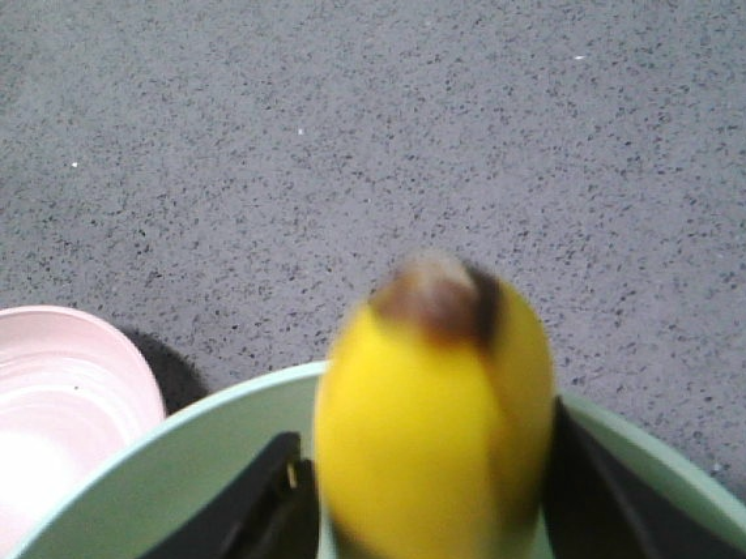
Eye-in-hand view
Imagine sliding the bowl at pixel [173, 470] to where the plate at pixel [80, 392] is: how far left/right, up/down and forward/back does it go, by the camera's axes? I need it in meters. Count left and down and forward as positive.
[0.08, 0.00, 0.12]
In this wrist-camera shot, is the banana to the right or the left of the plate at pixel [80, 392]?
right
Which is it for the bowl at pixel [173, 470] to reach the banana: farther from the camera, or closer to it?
closer
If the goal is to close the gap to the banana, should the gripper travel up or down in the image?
up
